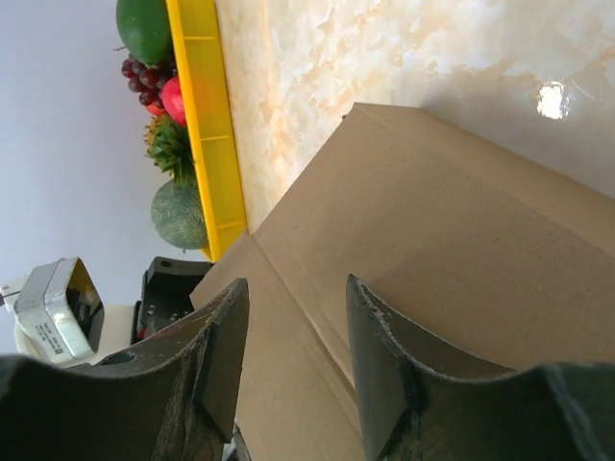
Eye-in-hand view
farther from the fingertips — the box @ [487, 247] or the long yellow plastic tray @ [193, 18]?
the long yellow plastic tray
To get to the red apple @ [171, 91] in this view, which way must the box @ [487, 247] slide, left or right?
left
Centring the melon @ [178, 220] horizontally in the frame: does it need to travel right or left?
right
